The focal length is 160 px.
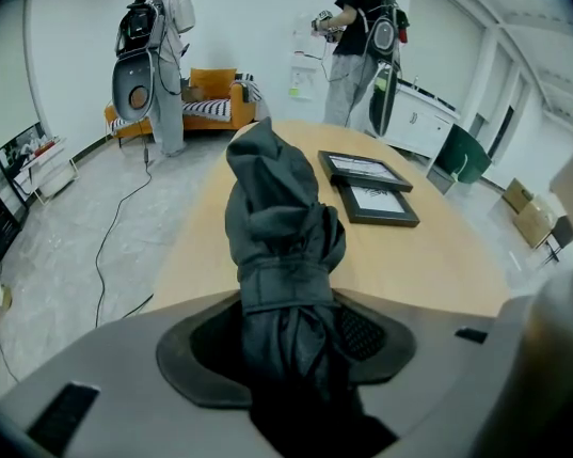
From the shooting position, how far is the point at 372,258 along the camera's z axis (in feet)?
0.533

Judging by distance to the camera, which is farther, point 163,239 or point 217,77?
point 217,77

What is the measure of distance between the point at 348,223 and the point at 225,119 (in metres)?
1.424

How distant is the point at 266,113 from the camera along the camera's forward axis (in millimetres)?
1605

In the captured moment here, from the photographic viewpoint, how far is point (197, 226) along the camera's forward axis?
0.170m

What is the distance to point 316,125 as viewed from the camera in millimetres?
494

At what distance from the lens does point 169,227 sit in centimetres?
67.4

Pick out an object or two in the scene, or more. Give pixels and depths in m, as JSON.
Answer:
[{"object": "folded umbrella", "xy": [284, 234], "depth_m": 0.093}]

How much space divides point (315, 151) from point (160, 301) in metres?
0.364

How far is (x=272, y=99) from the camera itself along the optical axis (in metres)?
1.484

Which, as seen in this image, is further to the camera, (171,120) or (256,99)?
(256,99)

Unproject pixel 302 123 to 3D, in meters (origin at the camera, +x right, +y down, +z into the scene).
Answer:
(0.056, -0.368, 0.492)

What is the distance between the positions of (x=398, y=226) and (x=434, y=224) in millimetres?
89

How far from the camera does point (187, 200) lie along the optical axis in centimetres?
80.5

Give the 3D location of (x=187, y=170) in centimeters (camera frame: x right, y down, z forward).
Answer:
(-71.1, -41.0, 99.9)

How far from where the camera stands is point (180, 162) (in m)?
1.060

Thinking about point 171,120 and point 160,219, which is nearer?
point 160,219

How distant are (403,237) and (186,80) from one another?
2.276 m
